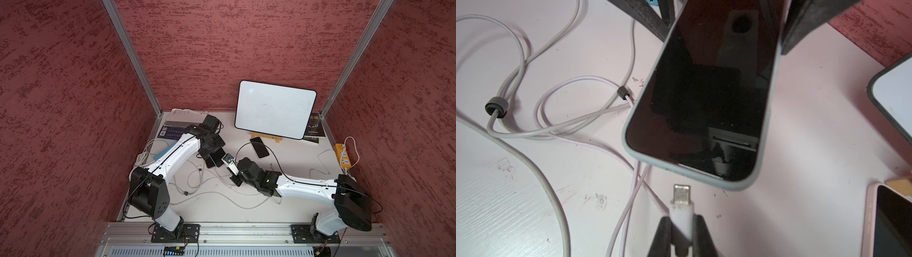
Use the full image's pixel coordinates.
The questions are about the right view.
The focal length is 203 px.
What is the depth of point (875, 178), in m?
0.277
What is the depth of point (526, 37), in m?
0.308
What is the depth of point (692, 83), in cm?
11.8
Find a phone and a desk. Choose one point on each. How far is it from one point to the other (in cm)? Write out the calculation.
Phone: at (706, 85), depth ≈ 11.5 cm
Desk: at (472, 217), depth ≈ 19.5 cm
Difference across the image ≈ 24.0 cm
Depth difference = 19.5 − 11.5 = 8.0 cm
Total distance = √(difference across the image² + depth difference²) = √(24.0² + 8.0²) = 25.3 cm
